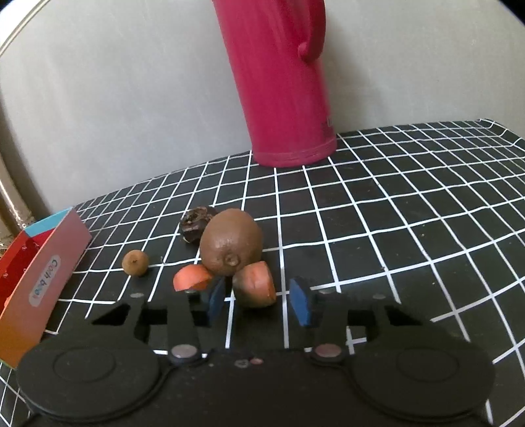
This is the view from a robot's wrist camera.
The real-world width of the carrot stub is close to 26 millimetres.
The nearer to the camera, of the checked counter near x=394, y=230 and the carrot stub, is the carrot stub.
